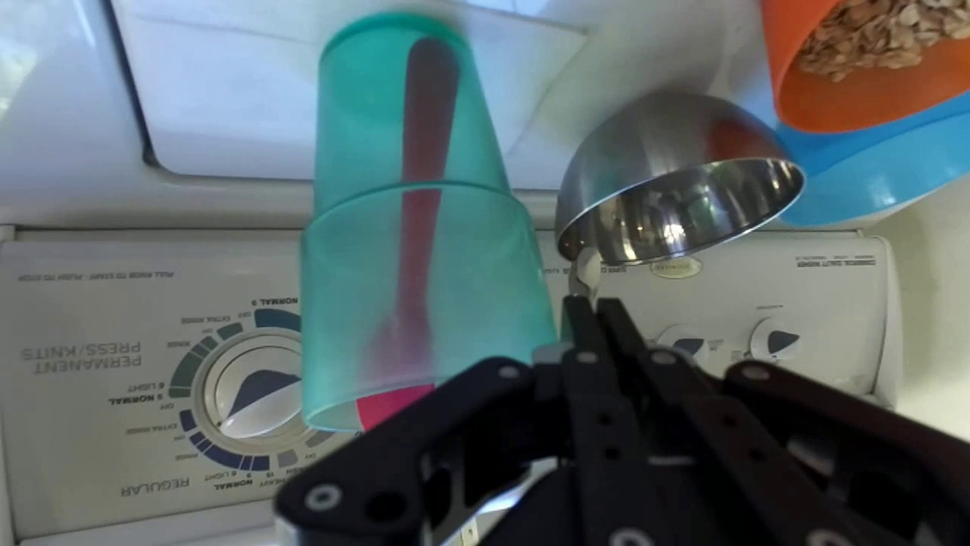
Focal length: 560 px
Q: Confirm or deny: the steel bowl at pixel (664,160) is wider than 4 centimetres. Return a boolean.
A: true
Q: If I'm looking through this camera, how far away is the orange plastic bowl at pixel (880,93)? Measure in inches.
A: 9.6 inches
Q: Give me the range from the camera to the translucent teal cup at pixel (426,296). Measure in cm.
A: 15.9 centimetres
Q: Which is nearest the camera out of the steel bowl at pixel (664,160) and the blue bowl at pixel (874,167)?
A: the steel bowl
